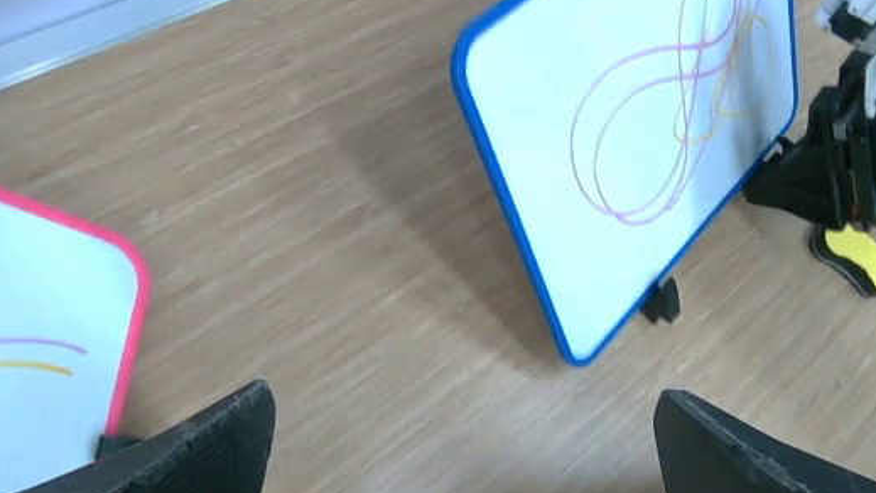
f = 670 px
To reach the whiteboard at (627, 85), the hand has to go right.
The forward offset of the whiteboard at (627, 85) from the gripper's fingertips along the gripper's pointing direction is 240 mm.
